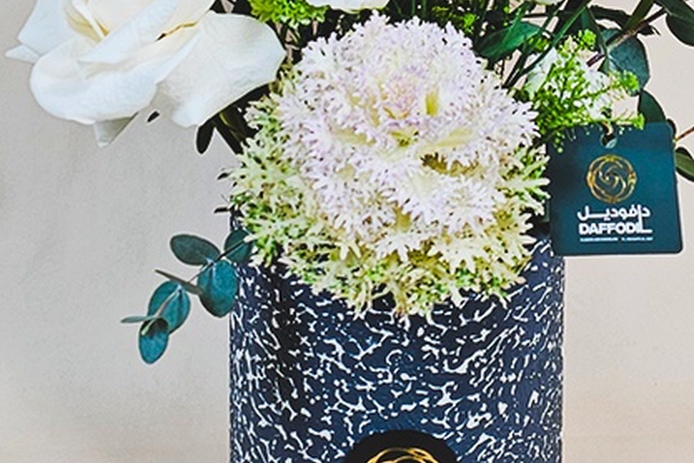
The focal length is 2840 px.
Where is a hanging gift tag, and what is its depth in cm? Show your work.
Pixel: (613, 192)
Opposite edges: (548, 207), (676, 177)
Size in the image = √((676 - 548)² + (207 - 177)²) = 131 px
Actual size ≈ 5.2 cm
Distance from the camera = focal length × actual size / size in the image = 2840 × 5.2 / 131 = 112.7 cm
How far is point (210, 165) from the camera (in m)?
1.351
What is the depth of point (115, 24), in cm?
108.3
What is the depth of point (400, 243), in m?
1.074
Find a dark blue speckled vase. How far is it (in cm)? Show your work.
Pixel: (396, 437)
Opposite edges: (233, 443), (556, 428)
Size in the image = √((556 - 233)² + (443 - 428)²) = 323 px
Actual size ≈ 13.1 cm
Distance from the camera = focal length × actual size / size in the image = 2840 × 13.1 / 323 = 115.2 cm
